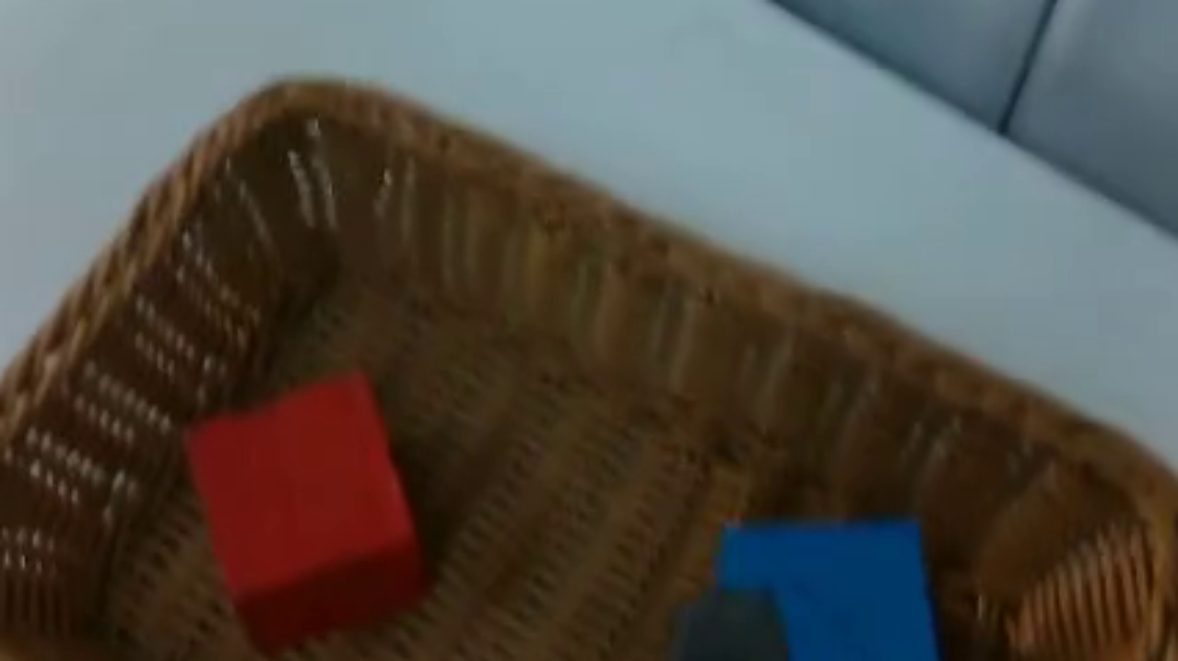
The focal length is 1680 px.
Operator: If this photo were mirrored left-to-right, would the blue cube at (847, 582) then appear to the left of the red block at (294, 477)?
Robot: yes
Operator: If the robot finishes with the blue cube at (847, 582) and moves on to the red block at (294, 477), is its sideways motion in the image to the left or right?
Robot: left
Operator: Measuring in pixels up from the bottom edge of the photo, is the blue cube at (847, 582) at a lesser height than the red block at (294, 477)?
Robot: yes
